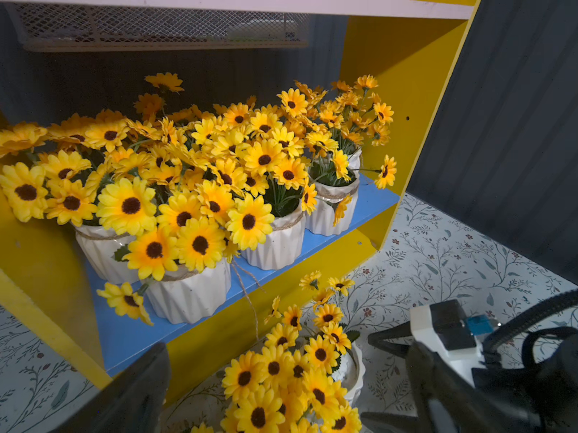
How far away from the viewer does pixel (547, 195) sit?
55.7 cm
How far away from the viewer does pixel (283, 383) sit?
19.9 cm
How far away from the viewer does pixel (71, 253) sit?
26.3 cm
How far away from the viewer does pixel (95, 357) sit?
21.2 cm
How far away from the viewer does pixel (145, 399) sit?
8.1 cm
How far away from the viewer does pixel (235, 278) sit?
30.1 cm
